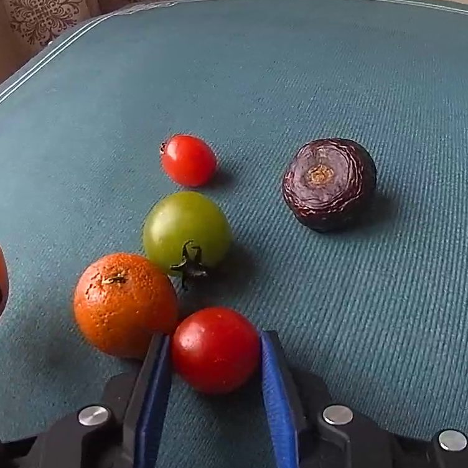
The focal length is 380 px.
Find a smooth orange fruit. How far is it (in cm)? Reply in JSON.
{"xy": [124, 296], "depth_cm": 12.6}
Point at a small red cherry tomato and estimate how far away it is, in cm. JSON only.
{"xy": [213, 346], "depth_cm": 11.5}
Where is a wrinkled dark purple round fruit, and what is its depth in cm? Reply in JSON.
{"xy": [328, 183], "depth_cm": 15.1}
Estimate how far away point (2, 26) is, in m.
0.532
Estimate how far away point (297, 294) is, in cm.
14.8
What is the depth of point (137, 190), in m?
0.204
